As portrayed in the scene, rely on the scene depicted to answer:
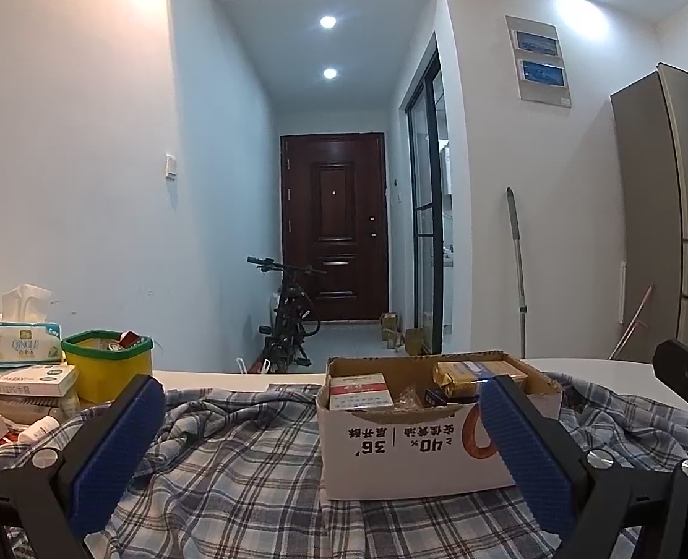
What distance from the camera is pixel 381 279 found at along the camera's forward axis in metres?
4.321

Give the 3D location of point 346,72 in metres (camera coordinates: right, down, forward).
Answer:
(0.044, -1.824, 3.001)

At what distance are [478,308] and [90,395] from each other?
5.071 feet

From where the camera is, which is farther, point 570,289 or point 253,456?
point 570,289

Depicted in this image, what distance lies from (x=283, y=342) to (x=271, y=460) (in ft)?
6.026

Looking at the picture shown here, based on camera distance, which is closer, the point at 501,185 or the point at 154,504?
the point at 154,504

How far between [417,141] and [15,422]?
3.153 m

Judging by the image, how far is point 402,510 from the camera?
0.276m

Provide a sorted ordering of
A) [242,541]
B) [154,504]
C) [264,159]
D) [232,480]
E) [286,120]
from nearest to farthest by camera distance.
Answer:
[242,541]
[154,504]
[232,480]
[264,159]
[286,120]

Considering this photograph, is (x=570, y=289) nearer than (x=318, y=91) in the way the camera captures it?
Yes

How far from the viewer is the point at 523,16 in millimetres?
1507

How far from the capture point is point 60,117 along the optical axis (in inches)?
25.99

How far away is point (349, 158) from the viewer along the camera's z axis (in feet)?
13.715

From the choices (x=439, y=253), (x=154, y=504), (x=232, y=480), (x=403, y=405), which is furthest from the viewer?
(x=439, y=253)

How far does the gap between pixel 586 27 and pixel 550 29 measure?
306 millimetres

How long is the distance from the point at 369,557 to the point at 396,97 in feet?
12.178

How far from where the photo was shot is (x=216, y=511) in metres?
0.262

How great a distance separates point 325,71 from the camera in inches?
117.80

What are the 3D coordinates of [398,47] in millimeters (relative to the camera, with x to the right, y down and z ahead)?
(440, -1755, 2493)

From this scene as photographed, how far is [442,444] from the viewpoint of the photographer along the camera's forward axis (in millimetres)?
283

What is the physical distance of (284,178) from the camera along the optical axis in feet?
13.742

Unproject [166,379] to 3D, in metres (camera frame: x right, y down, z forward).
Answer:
(-0.301, 0.174, 0.583)

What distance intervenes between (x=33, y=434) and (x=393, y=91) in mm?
3835
